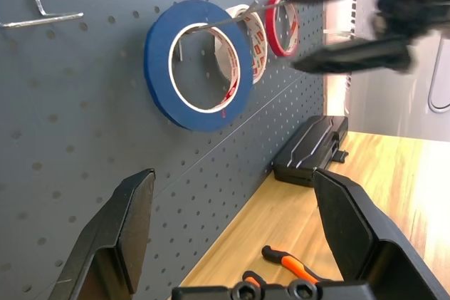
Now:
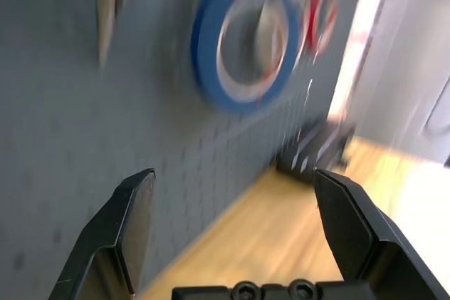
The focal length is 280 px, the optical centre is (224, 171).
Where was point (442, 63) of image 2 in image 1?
[428, 40]
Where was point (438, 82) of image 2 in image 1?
[429, 59]
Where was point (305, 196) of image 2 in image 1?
[305, 197]
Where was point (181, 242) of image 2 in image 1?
[186, 257]
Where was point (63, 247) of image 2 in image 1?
hidden
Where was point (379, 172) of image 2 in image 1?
[378, 157]
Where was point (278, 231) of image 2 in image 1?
[281, 231]
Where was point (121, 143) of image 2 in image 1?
[102, 171]
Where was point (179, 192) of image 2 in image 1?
[173, 209]
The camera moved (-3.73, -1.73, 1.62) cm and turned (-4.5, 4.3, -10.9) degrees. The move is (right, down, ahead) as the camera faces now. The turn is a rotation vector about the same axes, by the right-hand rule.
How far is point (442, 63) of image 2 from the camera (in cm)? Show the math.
Same point in image 1: (428, 40)
Lens distortion: too large to triangulate
Depth by eye ≈ 84.6 cm
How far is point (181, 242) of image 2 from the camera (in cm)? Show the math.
Same point in image 1: (186, 257)
Lens distortion: small
Corrected for the turn = (186, 257) rotated by (4.5, -4.3, 10.9) degrees = (152, 224)
Shift in x = 152 − 181 = -29 px
Pixels from centre = 152 − 224 = -72 px
Depth = (focal length × move right − pixels from centre × move ahead) ÷ shift = (280 × (-3.73) − (-72) × 1.62) ÷ (-29) = (-1044.4 − (-116.64)) ÷ (-29) = -927.76 ÷ (-29) = 32.0 cm
